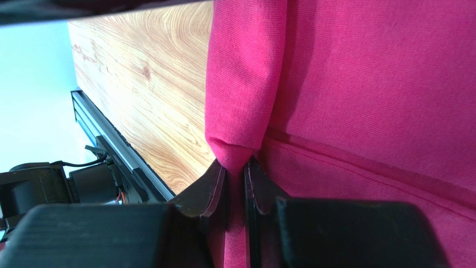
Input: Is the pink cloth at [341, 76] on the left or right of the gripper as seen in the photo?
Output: Right.
